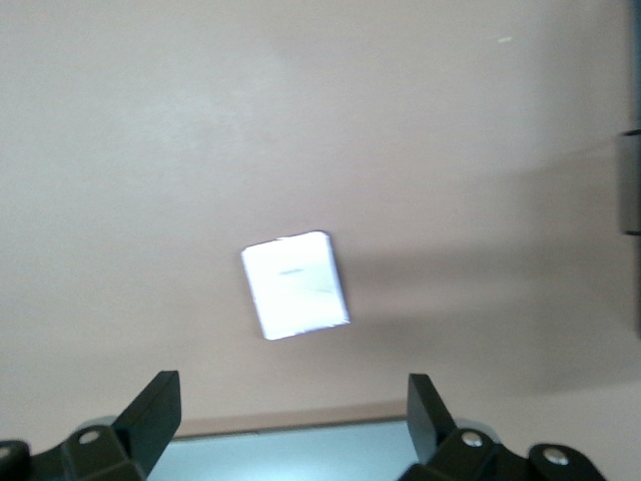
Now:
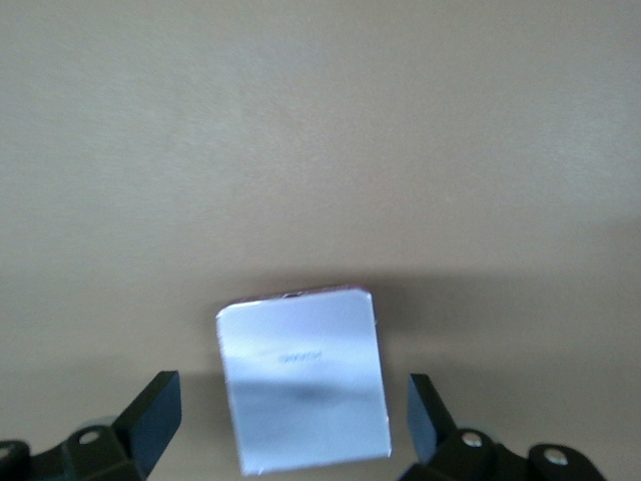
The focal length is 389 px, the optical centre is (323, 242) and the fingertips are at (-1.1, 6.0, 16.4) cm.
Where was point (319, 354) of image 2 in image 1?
[301, 269]
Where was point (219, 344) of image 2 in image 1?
[245, 269]
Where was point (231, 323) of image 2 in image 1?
[250, 257]
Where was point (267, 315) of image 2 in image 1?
[269, 250]
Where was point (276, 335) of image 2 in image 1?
[276, 261]
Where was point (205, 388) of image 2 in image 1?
[240, 297]
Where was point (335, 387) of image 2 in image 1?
[311, 287]
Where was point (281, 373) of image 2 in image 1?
[281, 283]
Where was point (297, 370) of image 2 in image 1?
[289, 279]
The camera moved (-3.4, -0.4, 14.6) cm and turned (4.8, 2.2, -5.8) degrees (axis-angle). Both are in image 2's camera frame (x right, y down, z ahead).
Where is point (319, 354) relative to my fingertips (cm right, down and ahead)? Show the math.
Match in image 1: (301, 269)
Lens distortion: small
Without the rotation = (301, 269) rotated by (-4.8, -2.2, 5.8) degrees = (281, 299)
Shift in y = 299 − 354 = -55 px
Pixels from centre = 299 − 242 = 57 px
Depth = (focal length × move down − pixels from centre × move ahead) / shift = (389 × (-0.4) − 57 × 14.6) / (-55) = (-155.6 − 832.2) / (-55) = -987.8 / (-55) = 18.0 cm
Right of the camera = (x − centre x) × depth / focal length = (319 − 323) × 18.0 / 389 = -0.2 cm
Down from the camera = (y − centre y) × depth / focal length = (354 − 242) × 18.0 / 389 = 5.2 cm
From the fingertips = (right, down, depth) − fingertips = (-0.2, 5.2, 18.0) − (-1.1, 6.0, 16.4) = (0.9, -0.8, 1.6) cm
Would closing now pinch that exact spot? no
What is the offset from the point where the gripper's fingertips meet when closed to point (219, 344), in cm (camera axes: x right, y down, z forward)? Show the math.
Match in image 1: (245, 269)
Lens distortion: small
Without the rotation = (245, 269) rotated by (-4.8, -2.2, 5.8) degrees = (225, 293)
Shift in y = 293 − 344 = -51 px
Pixels from centre = 293 − 242 = 51 px
Depth = (focal length × move down − pixels from centre × move ahead) / shift = (389 × (-0.4) − 51 × 14.6) / (-51) = (-155.6 − 744.6) / (-51) = -900.2 / (-51) = 17.7 cm
Right of the camera = (x − centre x) × depth / focal length = (219 − 323) × 17.7 / 389 = -4.7 cm
Down from the camera = (y − centre y) × depth / focal length = (344 − 242) × 17.7 / 389 = 4.6 cm
From the fingertips = (right, down, depth) − fingertips = (-4.7, 4.6, 17.7) − (-1.1, 6.0, 16.4) = (-3.6, -1.4, 1.3) cm
Would closing now pinch that exact spot? maybe
